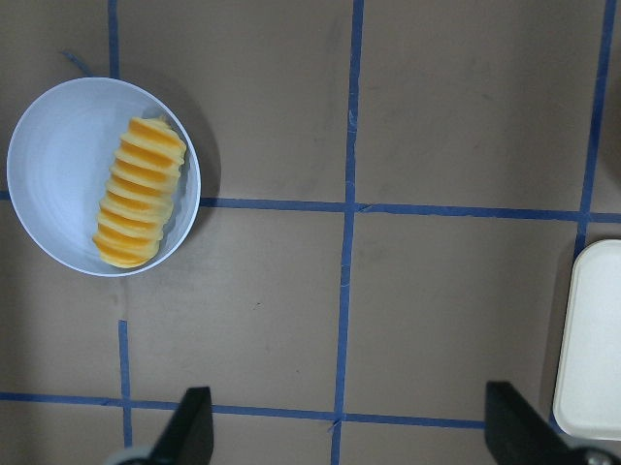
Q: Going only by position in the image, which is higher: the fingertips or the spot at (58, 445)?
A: The fingertips are higher in the image.
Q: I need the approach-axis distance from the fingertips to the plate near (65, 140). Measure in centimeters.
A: The plate near (65, 140): 31.2 cm.
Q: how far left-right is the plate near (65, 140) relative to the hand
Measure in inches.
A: About 10.6 in to the left.
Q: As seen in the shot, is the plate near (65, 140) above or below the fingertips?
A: In the shot, the plate near (65, 140) is above the fingertips.
